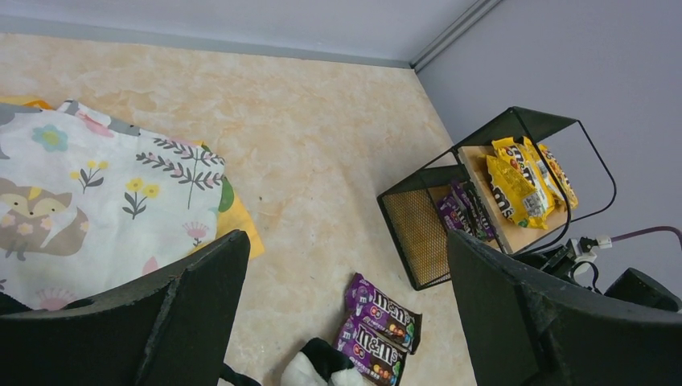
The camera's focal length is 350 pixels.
<question>What's the camera depth reading for the spot at (437, 213)? I need it in centimeters.</question>
<answer>62.4 centimeters or so.</answer>
<question>From this vantage point, how far off is the spot at (91, 21)? I need it in centimeters.</question>
<answer>Roughly 39.3 centimeters.</answer>
<question>Of the two, the spot at (326, 180) and the spot at (395, 174), which is closest to the camera?</question>
<answer>The spot at (326, 180) sits closer.</answer>
<question>Measure the spot at (388, 340) to the spot at (326, 180), straight line. I need it in centimeters.</question>
<answer>I get 23.7 centimeters.</answer>
<question>Need depth of the spot at (205, 215) from the camera. I need it in centimeters.</question>
<answer>That's 35.4 centimeters.</answer>
<question>How far are the spot at (485, 213) and the spot at (91, 21) from each other? I need it in centimeters.</question>
<answer>Roughly 52.0 centimeters in a straight line.</answer>
<question>distance from camera to the spot at (388, 340)? I need it in centimeters.</question>
<answer>That's 45.2 centimeters.</answer>
